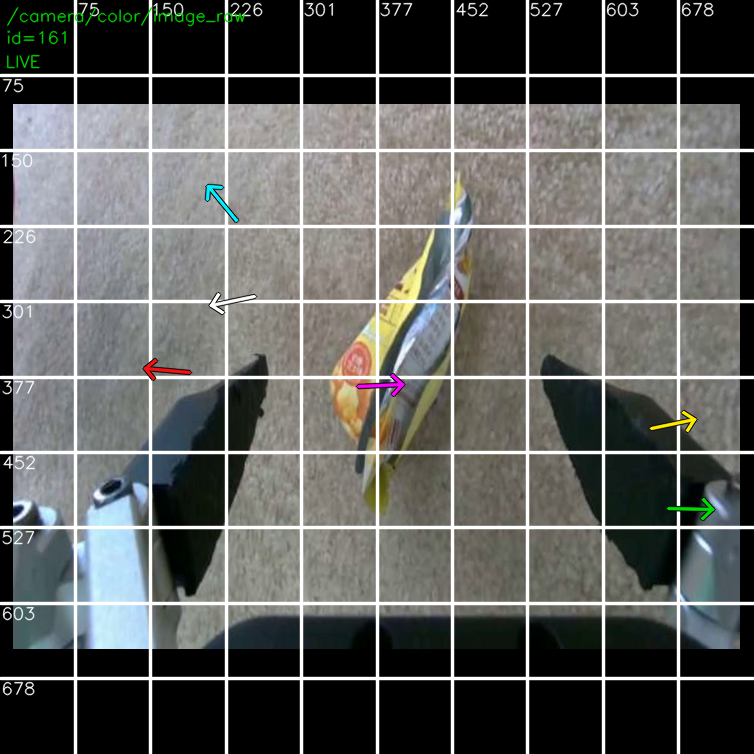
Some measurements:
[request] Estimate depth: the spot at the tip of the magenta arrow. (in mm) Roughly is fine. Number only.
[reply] 149
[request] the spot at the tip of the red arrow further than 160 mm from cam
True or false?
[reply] true
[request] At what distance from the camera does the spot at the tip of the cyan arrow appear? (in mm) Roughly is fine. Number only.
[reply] 293
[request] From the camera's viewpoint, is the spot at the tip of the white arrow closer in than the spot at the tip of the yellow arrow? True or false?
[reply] false
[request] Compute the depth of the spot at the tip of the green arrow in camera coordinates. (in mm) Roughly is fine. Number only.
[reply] 70
